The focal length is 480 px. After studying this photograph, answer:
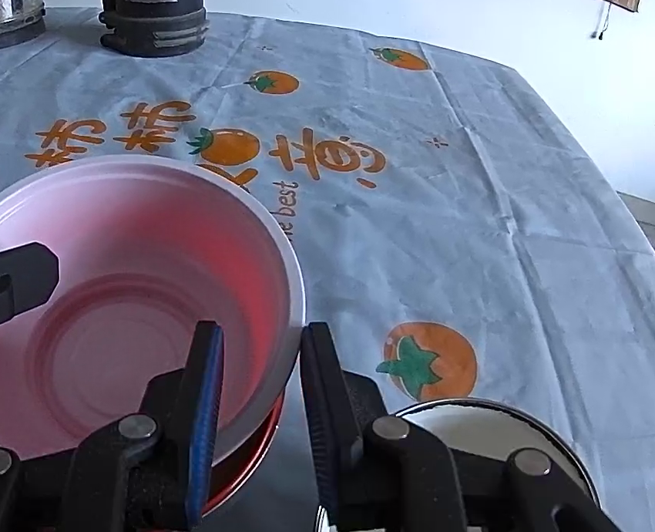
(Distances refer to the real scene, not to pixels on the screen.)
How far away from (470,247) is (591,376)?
122 mm

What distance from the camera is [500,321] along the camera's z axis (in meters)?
0.272

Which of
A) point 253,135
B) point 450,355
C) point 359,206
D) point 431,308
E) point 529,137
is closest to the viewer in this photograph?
point 450,355

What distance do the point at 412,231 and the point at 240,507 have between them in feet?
0.689

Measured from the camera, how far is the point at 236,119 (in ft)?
1.284

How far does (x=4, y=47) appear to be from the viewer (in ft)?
1.518

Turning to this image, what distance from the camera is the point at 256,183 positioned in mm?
327

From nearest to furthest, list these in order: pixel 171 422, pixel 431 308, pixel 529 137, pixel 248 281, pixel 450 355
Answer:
pixel 171 422 < pixel 248 281 < pixel 450 355 < pixel 431 308 < pixel 529 137

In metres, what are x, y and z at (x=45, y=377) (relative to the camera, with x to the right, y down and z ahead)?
(-0.101, 0.044, 0.148)

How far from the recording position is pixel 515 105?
55.3 centimetres

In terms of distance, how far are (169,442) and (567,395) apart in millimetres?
233

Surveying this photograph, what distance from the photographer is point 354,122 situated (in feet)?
1.392

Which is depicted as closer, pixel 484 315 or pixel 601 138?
pixel 484 315

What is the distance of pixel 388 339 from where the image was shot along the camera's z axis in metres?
0.247

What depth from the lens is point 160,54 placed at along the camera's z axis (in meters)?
0.476

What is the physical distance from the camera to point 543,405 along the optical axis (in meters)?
0.230

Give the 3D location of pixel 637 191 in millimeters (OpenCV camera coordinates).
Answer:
(1578, -315, 1994)

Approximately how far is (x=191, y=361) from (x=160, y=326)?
0.079 metres

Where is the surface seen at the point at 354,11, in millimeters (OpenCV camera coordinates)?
(129, -944, 1595)

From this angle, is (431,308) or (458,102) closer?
(431,308)

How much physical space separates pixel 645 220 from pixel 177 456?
2.655m

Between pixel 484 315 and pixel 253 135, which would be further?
pixel 253 135

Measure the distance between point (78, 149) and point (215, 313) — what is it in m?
0.238
